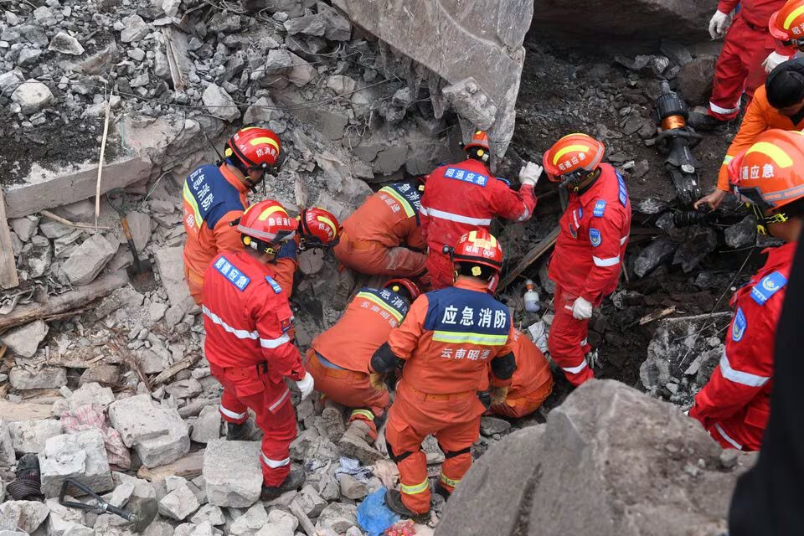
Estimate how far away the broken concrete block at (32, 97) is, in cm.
582.8
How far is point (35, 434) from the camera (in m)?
5.004
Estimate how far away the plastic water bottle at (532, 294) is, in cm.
671.5
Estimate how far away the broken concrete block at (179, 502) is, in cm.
468.8
